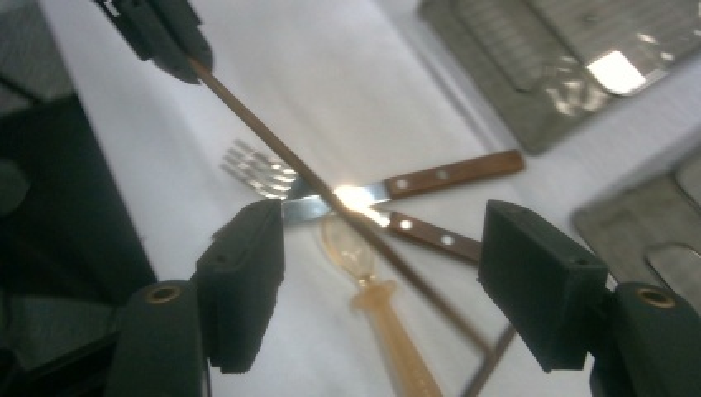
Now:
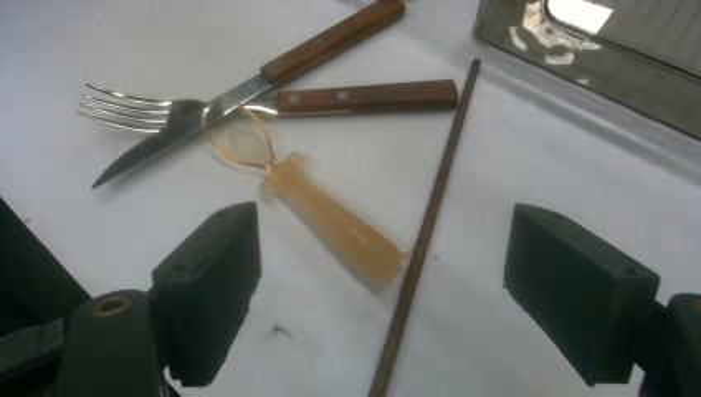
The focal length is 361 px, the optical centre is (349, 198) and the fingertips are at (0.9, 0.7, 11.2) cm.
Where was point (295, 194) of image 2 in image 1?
[378, 314]
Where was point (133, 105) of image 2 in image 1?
[263, 166]
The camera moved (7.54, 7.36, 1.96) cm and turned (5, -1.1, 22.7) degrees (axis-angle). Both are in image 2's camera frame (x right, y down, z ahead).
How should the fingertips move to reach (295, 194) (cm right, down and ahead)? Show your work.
In image 1: (378, 314)
Lens distortion: small
Without the rotation = (378, 314) rotated by (-5, 1.1, -22.7) degrees = (436, 327)
Shift in x = 436 - 295 = 141 px
Pixels from centre = 436 - 349 = 87 px
Depth = (focal length * move right - pixels from centre * move ahead) / shift = (361 * 7.54 - 87 * 1.96) / 141 = (2721.94 - 170.52) / 141 = 2551.42 / 141 = 18.1 cm
Right of the camera = (x - centre x) * depth / focal length = (295 - 349) * 18.1 / 361 = -2.7 cm
Down from the camera = (y - centre y) * depth / focal length = (194 - 198) * 18.1 / 361 = -0.2 cm
From the fingertips = (right, down, depth) - fingertips = (-2.7, -0.2, 18.1) - (0.9, 0.7, 11.2) = (-3.6, -0.9, 6.9) cm
Between the fingers? no
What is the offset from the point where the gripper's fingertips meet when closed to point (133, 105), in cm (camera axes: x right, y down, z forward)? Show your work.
In image 1: (263, 166)
Lens distortion: small
Without the rotation = (263, 166) rotated by (-5, 1.1, -22.7) degrees = (271, 231)
Shift in x = 271 - 133 = 138 px
Pixels from centre = 271 - 349 = -78 px
Depth = (focal length * move right - pixels from centre * move ahead) / shift = (361 * 7.54 - (-78) * 1.96) / 138 = (2721.94 - (-152.88)) / 138 = 2874.82 / 138 = 20.8 cm
Right of the camera ≈ -12.6 cm
Down from the camera ≈ -5.4 cm
From the fingertips = (right, down, depth) - fingertips = (-12.6, -5.4, 20.8) - (0.9, 0.7, 11.2) = (-13.5, -6.1, 9.6) cm
Between the fingers? no
